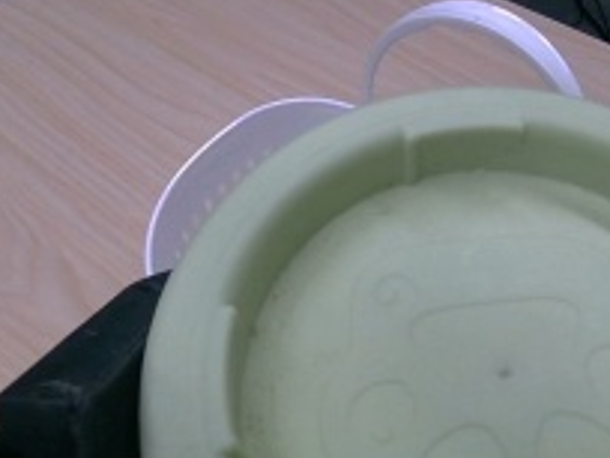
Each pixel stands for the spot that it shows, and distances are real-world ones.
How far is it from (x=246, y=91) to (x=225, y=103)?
16mm

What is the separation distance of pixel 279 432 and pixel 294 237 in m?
0.02

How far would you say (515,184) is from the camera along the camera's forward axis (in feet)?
0.26

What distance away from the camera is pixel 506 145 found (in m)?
0.08

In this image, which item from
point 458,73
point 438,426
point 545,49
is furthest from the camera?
point 458,73

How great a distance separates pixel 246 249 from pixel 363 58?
37.9 cm

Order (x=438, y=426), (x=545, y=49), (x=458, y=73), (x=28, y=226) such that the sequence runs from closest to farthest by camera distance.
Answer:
(x=438, y=426), (x=545, y=49), (x=28, y=226), (x=458, y=73)

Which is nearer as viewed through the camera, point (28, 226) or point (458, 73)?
point (28, 226)

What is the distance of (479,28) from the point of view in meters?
0.18

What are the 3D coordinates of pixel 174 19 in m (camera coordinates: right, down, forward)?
(-0.087, -0.144, 0.478)

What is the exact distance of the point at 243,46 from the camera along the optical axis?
1.482 ft

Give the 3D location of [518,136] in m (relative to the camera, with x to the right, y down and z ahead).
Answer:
(0.026, -0.011, 0.077)

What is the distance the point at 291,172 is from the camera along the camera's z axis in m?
0.08

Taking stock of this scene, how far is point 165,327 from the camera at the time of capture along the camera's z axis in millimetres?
70

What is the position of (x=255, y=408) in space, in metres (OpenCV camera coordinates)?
(-0.005, 0.019, 0.071)

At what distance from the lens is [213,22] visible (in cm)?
47.1

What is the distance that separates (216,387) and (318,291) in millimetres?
17

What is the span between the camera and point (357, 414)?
0.228 feet

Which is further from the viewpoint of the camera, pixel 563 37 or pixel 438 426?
pixel 563 37

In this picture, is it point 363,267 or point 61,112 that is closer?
point 363,267

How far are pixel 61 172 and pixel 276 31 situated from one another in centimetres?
16.9

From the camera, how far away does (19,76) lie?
0.45 metres

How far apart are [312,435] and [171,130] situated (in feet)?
1.15
